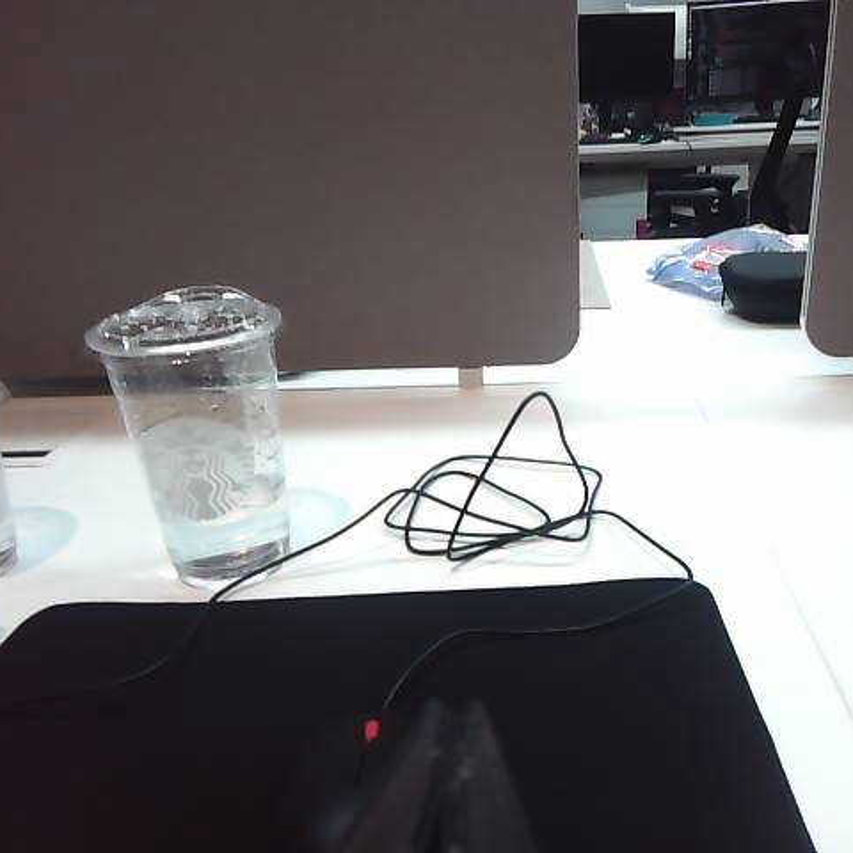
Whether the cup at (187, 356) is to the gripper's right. No.
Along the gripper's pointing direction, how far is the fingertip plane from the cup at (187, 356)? About 28.9 centimeters.
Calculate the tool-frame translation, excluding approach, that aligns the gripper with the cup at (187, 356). Left 16.6 centimeters, down 9.7 centimeters.
